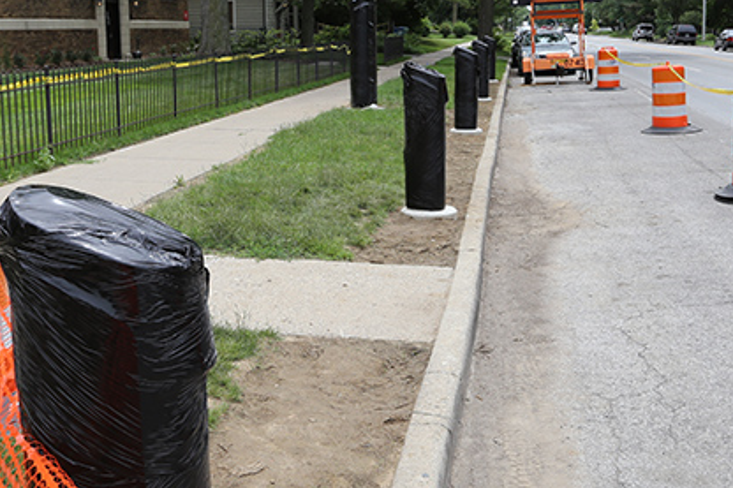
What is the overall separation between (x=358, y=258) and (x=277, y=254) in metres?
0.60

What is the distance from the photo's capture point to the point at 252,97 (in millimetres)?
20809

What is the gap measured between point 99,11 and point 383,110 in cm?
1895

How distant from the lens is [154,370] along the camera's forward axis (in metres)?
2.17

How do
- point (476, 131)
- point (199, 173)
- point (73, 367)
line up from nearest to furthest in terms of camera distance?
1. point (73, 367)
2. point (199, 173)
3. point (476, 131)

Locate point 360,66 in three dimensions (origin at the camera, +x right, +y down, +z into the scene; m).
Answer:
(-0.11, -3.22, 18.06)

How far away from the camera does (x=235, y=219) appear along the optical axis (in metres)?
8.19

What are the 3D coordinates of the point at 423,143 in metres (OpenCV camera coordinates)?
(0.51, -0.90, 8.92)

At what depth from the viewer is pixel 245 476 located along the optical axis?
3937 millimetres

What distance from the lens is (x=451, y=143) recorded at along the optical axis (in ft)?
47.2

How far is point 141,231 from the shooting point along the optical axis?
2.25 m

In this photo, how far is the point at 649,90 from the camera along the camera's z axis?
2433 cm

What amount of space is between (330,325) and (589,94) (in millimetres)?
19246

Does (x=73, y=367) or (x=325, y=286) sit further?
(x=325, y=286)

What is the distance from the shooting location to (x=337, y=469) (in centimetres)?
405

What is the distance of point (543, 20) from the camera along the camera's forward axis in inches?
1237

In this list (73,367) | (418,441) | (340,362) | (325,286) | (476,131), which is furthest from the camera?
(476,131)

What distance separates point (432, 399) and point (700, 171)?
8.01 meters

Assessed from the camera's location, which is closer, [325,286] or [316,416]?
[316,416]

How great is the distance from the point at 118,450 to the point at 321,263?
197 inches

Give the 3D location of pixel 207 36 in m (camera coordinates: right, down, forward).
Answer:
(-4.47, -5.83, 27.99)

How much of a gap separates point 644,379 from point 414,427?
1.56 metres

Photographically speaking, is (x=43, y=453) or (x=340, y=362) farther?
(x=340, y=362)
